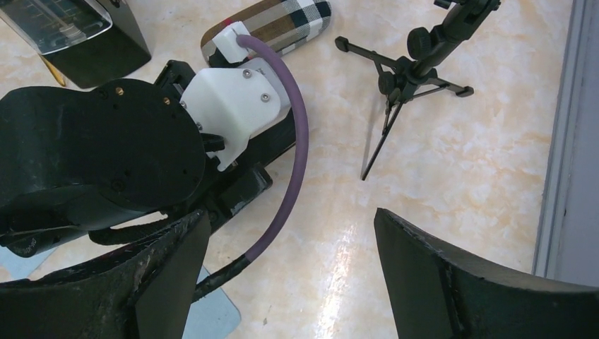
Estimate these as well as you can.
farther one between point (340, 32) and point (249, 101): Point (340, 32)
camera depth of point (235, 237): 34.6 cm
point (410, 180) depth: 36.0 cm
